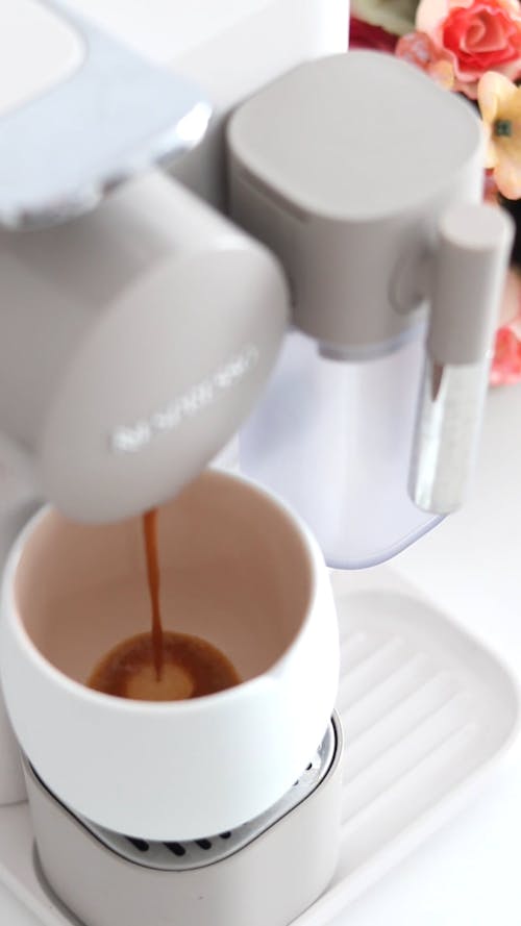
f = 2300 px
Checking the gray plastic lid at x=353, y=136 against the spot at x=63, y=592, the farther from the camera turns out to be the spot at x=63, y=592.
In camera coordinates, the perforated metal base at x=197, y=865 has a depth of 0.739 metres.
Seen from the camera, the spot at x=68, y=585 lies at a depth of 0.758 metres.
